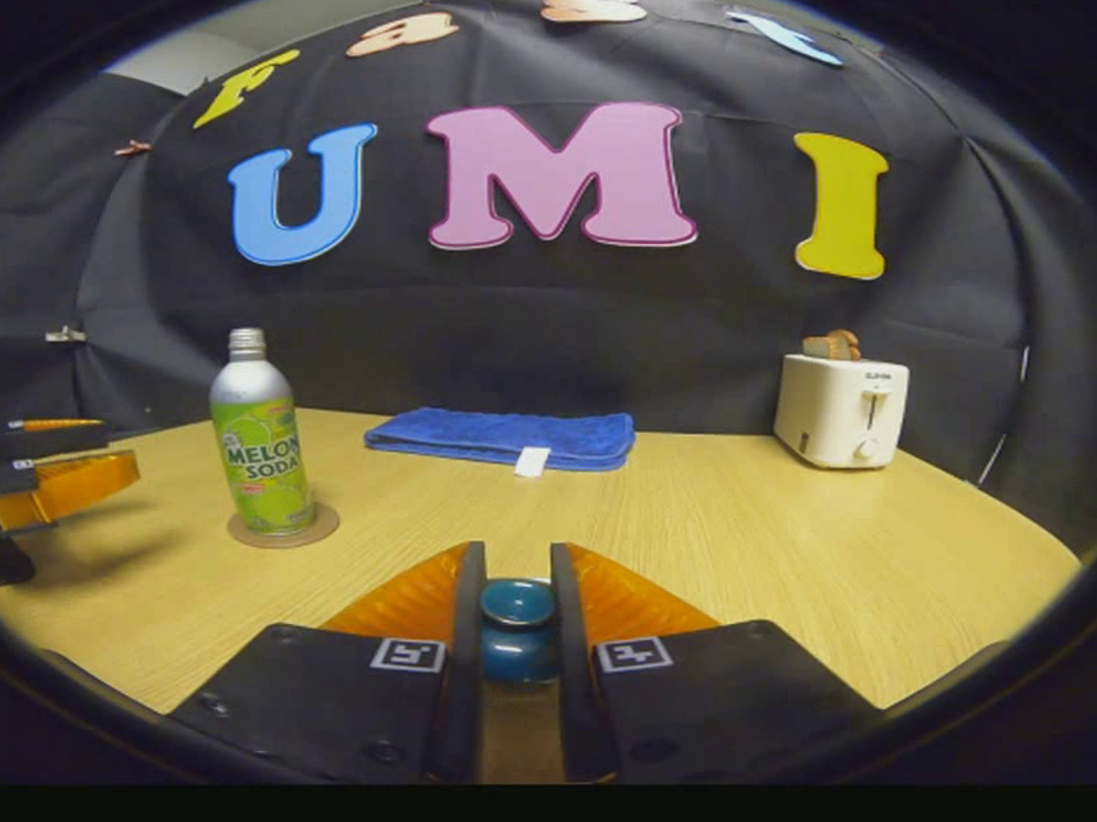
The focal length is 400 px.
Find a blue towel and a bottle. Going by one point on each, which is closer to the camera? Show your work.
Blue towel: pixel (586, 442), depth ≈ 51.2 cm
Bottle: pixel (252, 405), depth ≈ 22.4 cm
Compare the depths: 22.4 < 51.2
Closer to the camera: bottle
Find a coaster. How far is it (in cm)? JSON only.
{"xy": [322, 524], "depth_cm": 28.7}
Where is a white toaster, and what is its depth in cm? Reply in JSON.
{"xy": [845, 396], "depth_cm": 33.9}
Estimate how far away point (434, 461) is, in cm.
47.1
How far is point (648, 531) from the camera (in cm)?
29.7
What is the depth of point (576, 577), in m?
0.115
